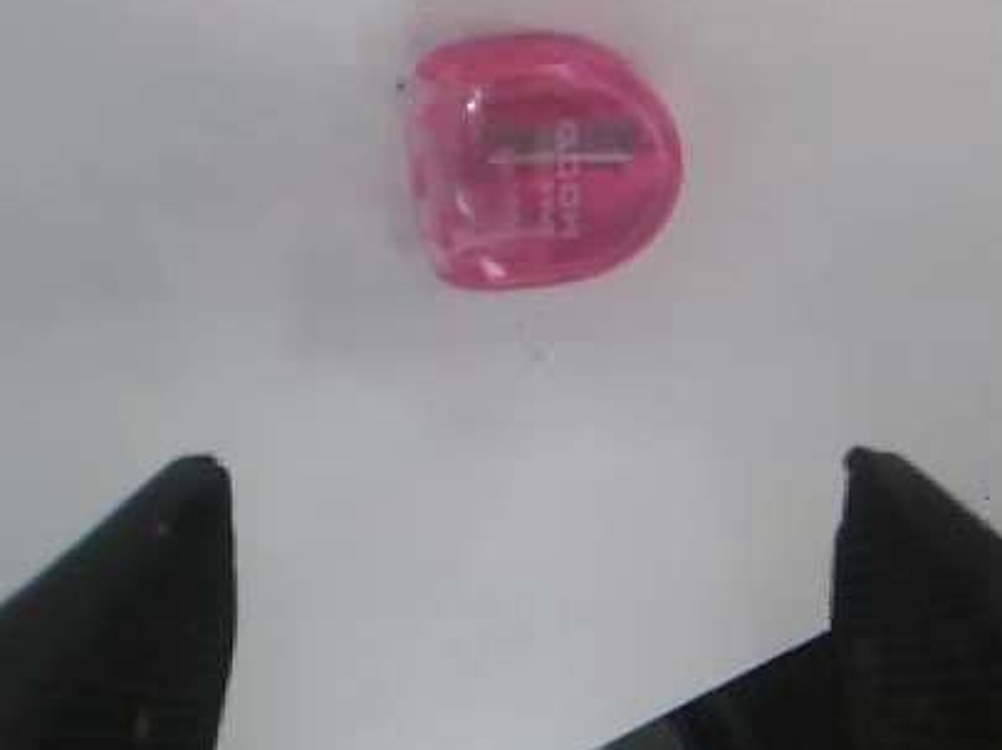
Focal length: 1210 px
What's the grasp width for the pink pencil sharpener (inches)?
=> 1.6
